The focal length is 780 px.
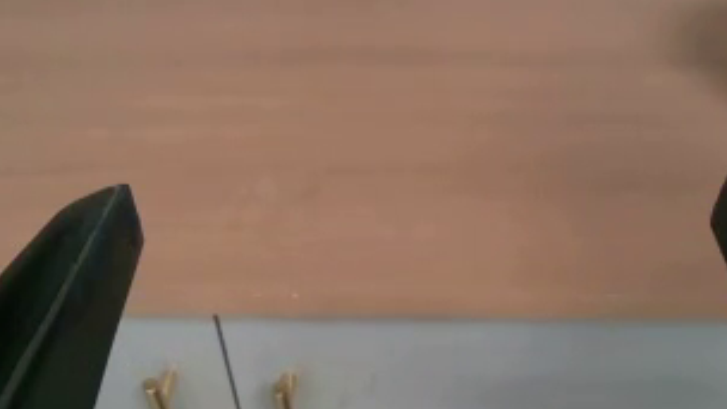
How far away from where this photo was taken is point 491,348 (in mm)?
446

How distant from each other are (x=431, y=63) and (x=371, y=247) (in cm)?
20.6

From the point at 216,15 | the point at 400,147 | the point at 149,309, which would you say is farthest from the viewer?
the point at 216,15

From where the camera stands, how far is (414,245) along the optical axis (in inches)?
17.76

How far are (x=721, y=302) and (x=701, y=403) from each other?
0.114 m

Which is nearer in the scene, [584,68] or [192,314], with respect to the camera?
[192,314]

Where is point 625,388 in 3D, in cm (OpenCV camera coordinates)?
(16.3, 11.5, 48.0)

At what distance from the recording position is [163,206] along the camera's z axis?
480 millimetres

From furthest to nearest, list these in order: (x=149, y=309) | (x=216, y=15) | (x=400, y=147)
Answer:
(x=216, y=15), (x=400, y=147), (x=149, y=309)

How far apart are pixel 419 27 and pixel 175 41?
0.198 metres

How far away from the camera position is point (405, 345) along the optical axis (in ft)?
1.461

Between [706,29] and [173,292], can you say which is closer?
[173,292]

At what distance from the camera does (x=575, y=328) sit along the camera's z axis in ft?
1.400

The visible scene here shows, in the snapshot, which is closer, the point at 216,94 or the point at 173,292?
the point at 173,292

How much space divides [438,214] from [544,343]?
0.098m

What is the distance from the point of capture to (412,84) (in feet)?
1.898

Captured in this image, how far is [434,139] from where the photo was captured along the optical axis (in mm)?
527

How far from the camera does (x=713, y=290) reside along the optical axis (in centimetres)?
41.9

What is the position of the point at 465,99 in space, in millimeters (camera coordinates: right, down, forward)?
(72, -75, 563)

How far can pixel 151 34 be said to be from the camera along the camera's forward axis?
2.122ft

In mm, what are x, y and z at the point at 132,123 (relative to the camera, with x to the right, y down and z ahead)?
(-162, -57, 550)

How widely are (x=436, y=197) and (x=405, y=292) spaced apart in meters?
0.081

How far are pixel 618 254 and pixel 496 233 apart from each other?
70 mm
